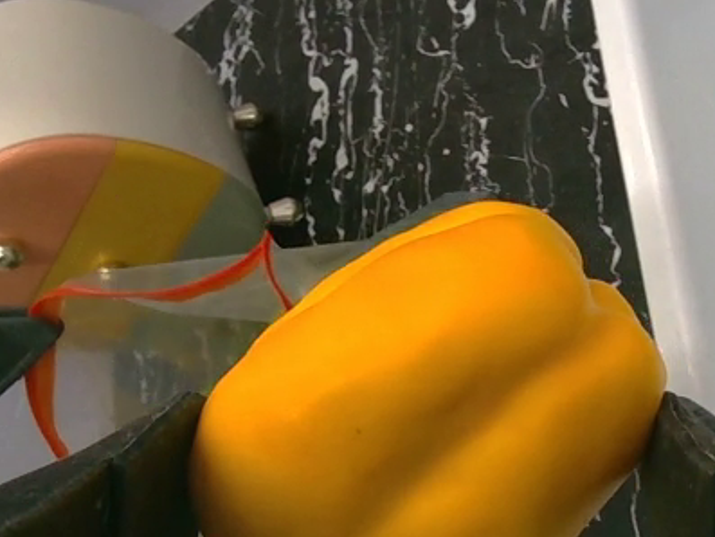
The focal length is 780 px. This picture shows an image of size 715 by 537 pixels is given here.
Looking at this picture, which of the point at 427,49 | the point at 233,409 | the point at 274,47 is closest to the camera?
the point at 233,409

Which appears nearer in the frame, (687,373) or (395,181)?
(687,373)

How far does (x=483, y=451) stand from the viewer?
0.398 ft

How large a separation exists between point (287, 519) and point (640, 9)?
239 mm

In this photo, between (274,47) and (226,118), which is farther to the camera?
(274,47)

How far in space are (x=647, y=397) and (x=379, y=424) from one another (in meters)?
0.048

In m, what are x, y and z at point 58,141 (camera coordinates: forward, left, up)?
(0.540, 0.188, 0.080)

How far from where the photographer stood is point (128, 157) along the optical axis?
1.831ft

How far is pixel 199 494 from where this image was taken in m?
0.129

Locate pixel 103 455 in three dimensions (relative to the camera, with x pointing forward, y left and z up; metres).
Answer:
(0.113, 0.035, -0.026)

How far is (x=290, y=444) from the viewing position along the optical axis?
0.119 m

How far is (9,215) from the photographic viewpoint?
22.31 inches

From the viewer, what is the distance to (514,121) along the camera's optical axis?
0.511m

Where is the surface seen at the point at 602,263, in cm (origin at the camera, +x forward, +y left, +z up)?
(43.9, -14.2, 0.3)

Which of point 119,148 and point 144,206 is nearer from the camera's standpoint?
point 119,148

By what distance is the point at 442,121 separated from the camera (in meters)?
0.565

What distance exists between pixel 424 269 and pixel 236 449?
4.0cm

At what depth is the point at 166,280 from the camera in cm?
34.5

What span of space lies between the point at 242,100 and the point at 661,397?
27.93 inches

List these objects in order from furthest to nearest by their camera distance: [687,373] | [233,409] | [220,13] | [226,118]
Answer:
[220,13] → [226,118] → [687,373] → [233,409]

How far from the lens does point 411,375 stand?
11.8cm

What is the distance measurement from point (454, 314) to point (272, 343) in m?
0.031

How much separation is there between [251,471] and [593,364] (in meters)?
0.057
